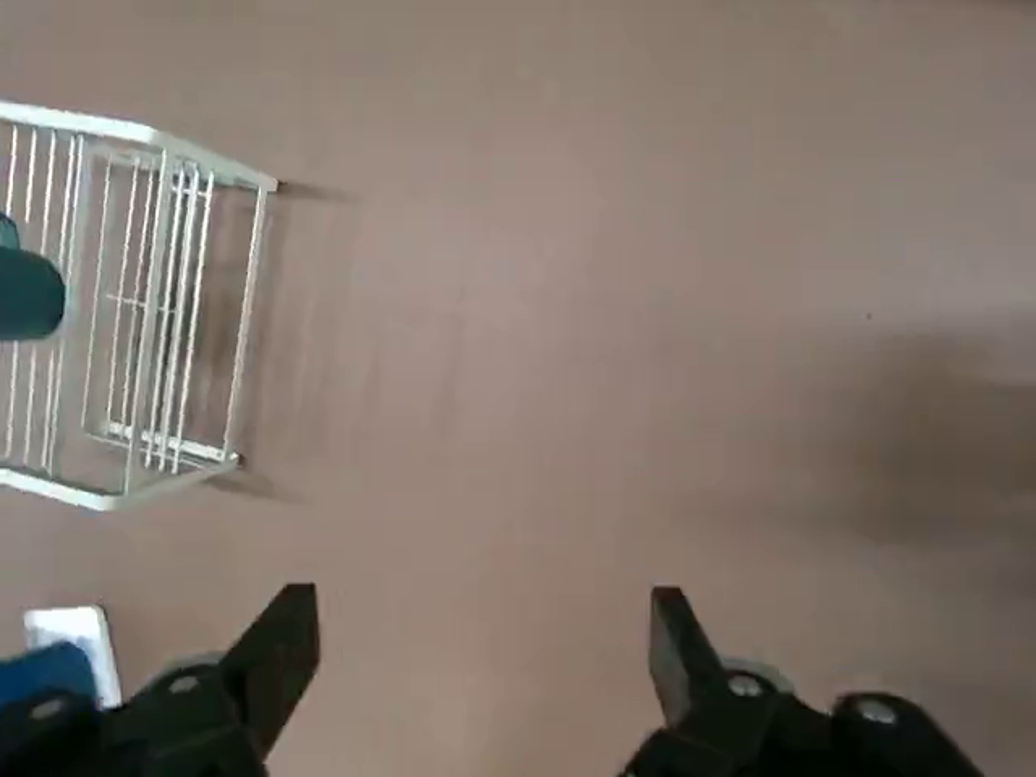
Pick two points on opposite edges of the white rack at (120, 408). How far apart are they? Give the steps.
Real size ~ 31.1 cm
Edges: (89, 506), (141, 125)
Apparent size = sqrt((141 - 89)**2 + (506 - 125)**2) = 385 px
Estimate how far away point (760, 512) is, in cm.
59.4
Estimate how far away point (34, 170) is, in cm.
68.9
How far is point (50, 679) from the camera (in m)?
0.705
